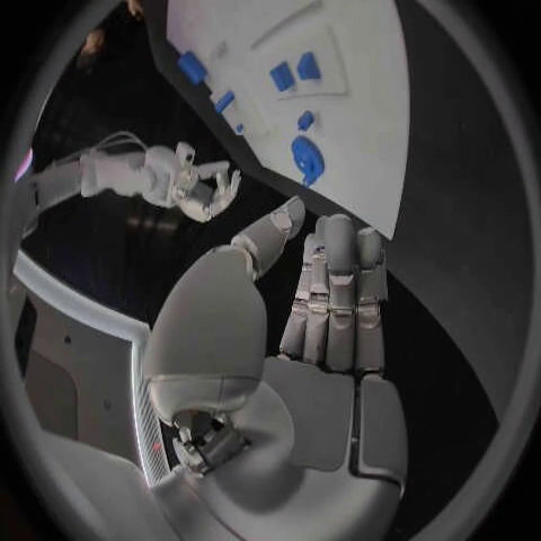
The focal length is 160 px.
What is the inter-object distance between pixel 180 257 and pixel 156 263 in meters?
0.279

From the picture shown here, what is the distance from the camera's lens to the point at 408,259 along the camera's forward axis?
7.65 inches

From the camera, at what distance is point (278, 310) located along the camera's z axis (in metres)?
0.683

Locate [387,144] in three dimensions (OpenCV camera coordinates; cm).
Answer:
(10.1, -9.0, 9.6)

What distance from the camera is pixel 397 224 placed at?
16.8 centimetres

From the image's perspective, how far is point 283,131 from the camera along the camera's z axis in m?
0.209

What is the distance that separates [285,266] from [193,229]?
105.2cm

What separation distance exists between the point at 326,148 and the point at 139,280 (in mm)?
1845

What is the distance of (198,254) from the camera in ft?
3.997

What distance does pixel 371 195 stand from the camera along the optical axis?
0.166 metres

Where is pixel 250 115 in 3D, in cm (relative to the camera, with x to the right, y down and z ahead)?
(-4.0, -23.2, 22.9)

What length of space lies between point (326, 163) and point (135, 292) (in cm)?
194.8

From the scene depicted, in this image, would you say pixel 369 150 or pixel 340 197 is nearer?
pixel 369 150

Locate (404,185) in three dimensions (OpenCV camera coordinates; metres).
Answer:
(0.134, -0.070, 0.113)

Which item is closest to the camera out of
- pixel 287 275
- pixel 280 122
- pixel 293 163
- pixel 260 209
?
pixel 280 122

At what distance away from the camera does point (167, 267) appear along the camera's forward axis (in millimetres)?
1372

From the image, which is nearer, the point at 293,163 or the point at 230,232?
the point at 293,163

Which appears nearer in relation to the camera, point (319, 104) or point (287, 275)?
point (319, 104)

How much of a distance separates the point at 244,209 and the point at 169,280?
105.0 centimetres

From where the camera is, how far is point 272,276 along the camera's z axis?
0.768m

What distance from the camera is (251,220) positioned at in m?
0.966

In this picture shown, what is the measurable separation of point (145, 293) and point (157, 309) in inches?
7.61

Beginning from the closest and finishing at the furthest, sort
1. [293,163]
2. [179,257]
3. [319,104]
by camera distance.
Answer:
[319,104], [293,163], [179,257]
